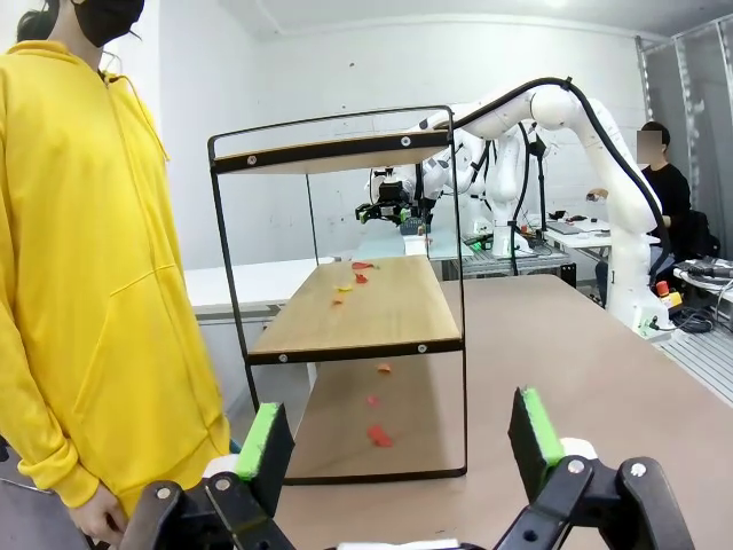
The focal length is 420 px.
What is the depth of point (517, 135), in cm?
189.6
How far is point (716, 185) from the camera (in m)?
2.44
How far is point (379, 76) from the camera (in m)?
3.42
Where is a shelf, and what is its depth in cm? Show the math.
Position in the image: (378, 315)
Endpoints: (276, 317), (446, 302)
Span in pixels = sqrt((446 - 276)^2 + (317 - 302)^2) = 171 px
True span ≈ 19.6 cm
Depth = focal length * true span / span in pixels = 420 * 19.6 / 171 = 48.1 cm
